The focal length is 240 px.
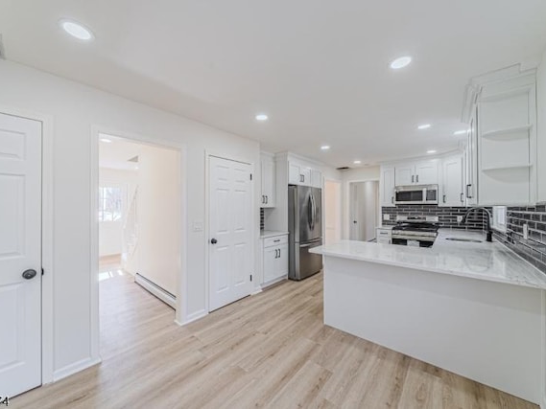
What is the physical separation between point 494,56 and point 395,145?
98.1 inches

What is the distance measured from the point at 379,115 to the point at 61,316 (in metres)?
3.65

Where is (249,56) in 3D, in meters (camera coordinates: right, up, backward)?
(-0.17, 1.03, -1.64)

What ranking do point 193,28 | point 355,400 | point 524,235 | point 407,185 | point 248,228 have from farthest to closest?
point 407,185, point 248,228, point 524,235, point 355,400, point 193,28

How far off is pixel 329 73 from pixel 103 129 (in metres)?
2.04

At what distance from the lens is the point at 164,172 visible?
3.46m

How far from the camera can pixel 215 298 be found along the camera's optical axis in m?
3.12

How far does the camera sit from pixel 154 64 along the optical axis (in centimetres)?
173

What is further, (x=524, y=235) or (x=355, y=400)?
(x=524, y=235)

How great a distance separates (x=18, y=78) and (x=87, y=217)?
3.75ft

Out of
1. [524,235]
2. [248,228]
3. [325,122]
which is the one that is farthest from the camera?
[248,228]

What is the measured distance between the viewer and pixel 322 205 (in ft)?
17.7

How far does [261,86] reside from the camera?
2.07 metres

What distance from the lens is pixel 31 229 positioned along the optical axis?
1.74 metres

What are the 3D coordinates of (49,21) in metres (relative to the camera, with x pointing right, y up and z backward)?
(-1.29, 1.05, -1.31)

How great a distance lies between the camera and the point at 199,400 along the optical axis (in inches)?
66.8

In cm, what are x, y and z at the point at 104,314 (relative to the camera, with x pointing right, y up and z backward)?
(-218, -142, -296)

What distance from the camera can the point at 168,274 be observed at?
3.43 metres

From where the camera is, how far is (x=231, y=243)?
3380mm

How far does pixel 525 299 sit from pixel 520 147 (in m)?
1.14

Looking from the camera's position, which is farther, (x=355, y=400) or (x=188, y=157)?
(x=188, y=157)

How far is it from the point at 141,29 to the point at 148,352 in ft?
8.67

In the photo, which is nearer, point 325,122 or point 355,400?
point 355,400
